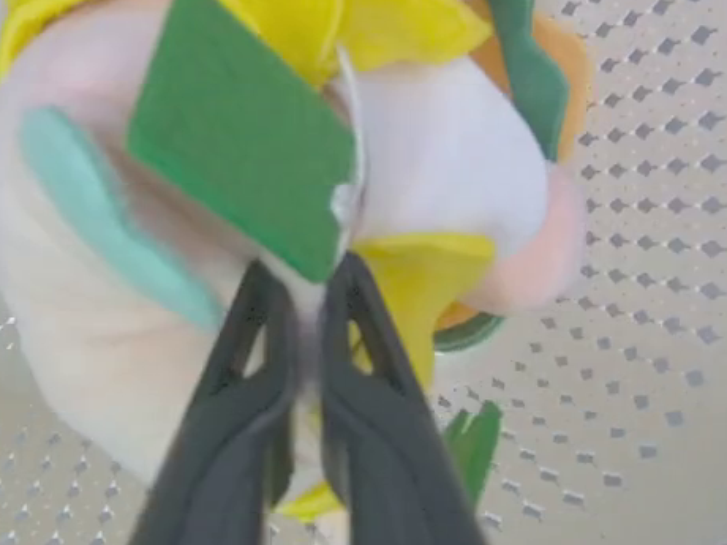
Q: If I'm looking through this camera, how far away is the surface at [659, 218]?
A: 27cm.
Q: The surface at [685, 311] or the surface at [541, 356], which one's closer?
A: The surface at [685, 311].
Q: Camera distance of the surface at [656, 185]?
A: 27cm.
